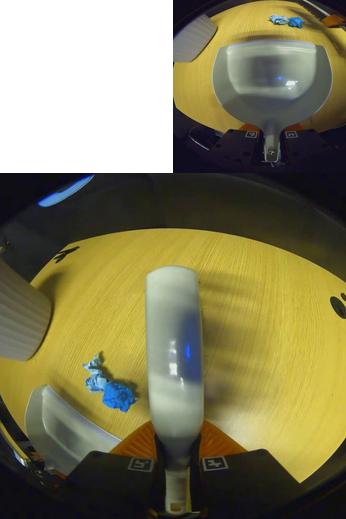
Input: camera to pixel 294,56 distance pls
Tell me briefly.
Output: Close to 11.8cm.
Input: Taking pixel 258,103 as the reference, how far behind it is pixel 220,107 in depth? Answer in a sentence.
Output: Pixel 220,107 sits 3.1cm further back.
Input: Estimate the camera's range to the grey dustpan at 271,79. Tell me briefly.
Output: Somewhere near 13.1cm.
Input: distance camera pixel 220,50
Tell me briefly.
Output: 12.7cm.
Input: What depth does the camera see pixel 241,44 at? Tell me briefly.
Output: Depth: 12.8cm.
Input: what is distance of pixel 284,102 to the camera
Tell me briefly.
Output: Roughly 12.9cm from the viewpoint.
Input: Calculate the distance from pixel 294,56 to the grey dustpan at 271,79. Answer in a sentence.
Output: I get 6.4cm.
